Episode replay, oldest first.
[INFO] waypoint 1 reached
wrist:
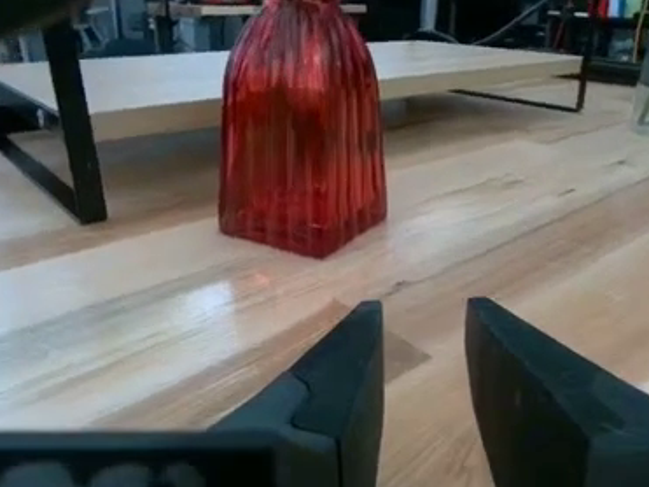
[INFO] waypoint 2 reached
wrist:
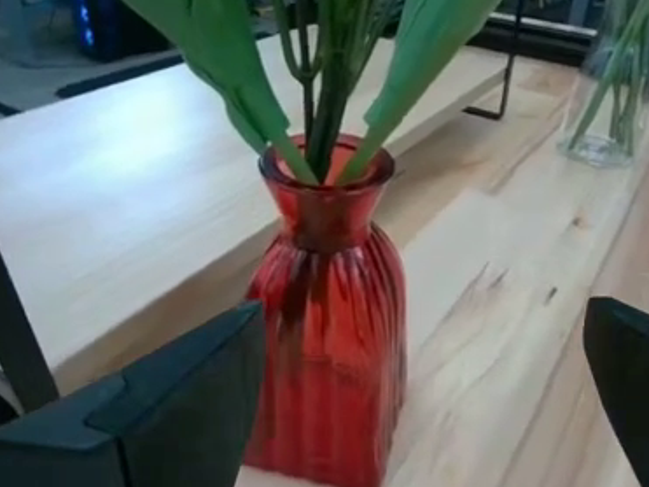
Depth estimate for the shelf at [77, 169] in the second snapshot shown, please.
0.290 metres

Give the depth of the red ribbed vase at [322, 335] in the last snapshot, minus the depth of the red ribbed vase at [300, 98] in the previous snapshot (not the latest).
-0.028 metres

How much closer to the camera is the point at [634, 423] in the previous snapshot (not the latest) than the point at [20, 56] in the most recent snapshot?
2.990 metres

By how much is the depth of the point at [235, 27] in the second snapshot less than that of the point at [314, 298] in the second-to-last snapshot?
0.052 metres

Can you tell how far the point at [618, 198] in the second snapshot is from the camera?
0.352 metres

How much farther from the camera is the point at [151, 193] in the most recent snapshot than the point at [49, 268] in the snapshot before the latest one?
0.075 metres

